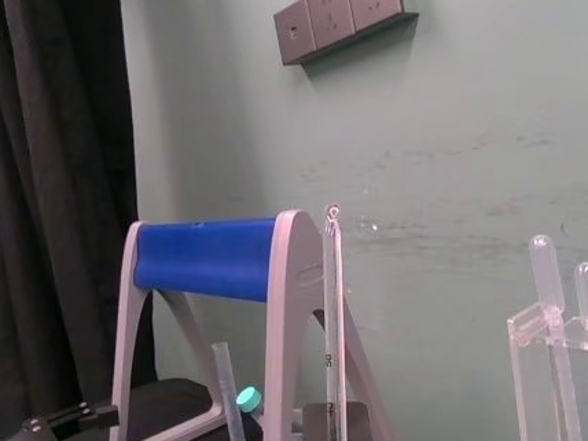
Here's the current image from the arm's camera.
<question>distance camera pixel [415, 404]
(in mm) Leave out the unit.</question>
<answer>865</answer>
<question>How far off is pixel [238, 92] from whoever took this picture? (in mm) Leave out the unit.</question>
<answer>1089</answer>
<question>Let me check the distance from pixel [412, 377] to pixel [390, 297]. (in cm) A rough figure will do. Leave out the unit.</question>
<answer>13</answer>
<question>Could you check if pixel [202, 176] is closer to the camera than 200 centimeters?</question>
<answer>yes</answer>
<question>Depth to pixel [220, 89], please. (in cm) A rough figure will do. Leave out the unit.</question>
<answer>113</answer>
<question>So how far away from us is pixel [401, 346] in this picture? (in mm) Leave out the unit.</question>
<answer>868</answer>
